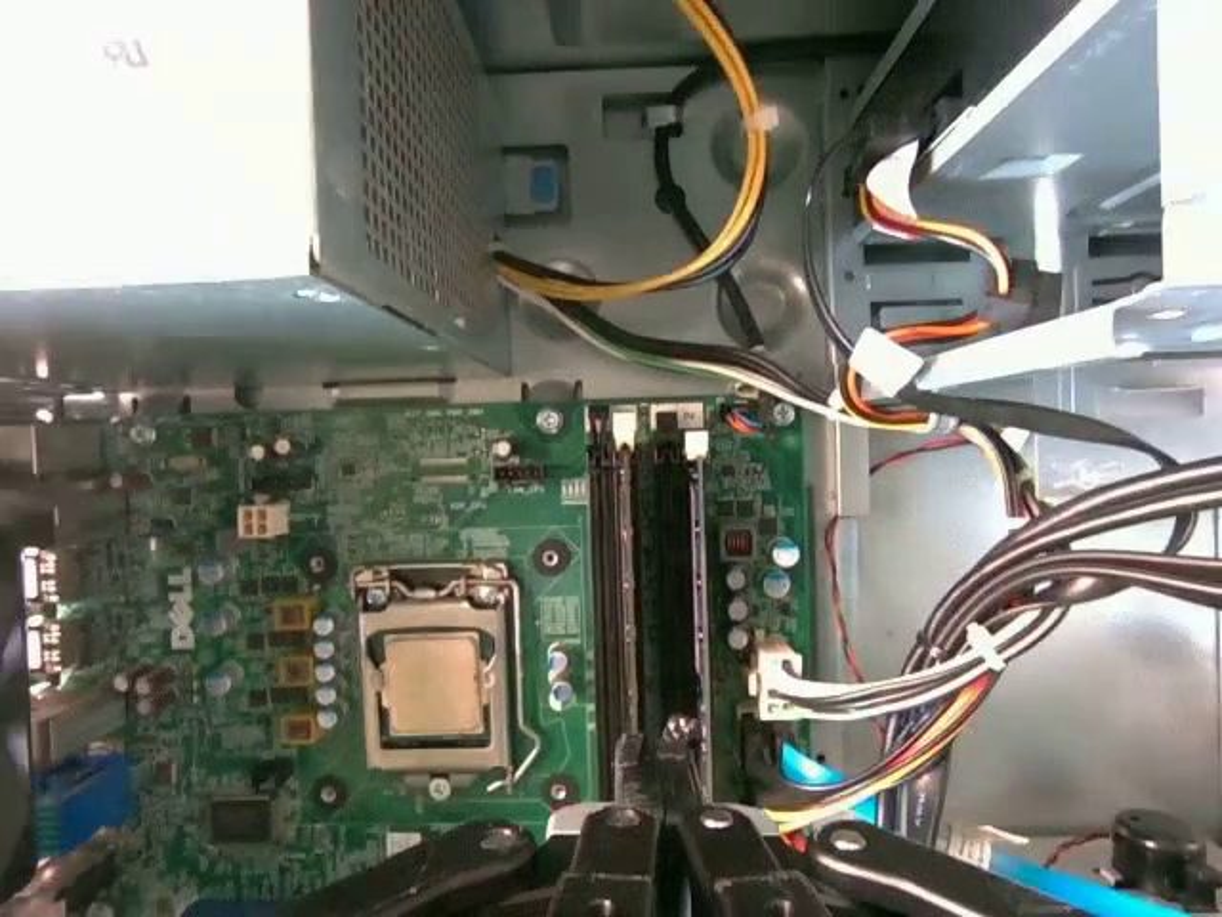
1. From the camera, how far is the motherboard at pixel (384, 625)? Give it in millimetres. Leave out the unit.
238
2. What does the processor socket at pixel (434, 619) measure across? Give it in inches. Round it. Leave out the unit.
2
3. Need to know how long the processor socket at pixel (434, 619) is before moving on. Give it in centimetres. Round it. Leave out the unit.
7
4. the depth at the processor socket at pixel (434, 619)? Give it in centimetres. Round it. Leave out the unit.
24
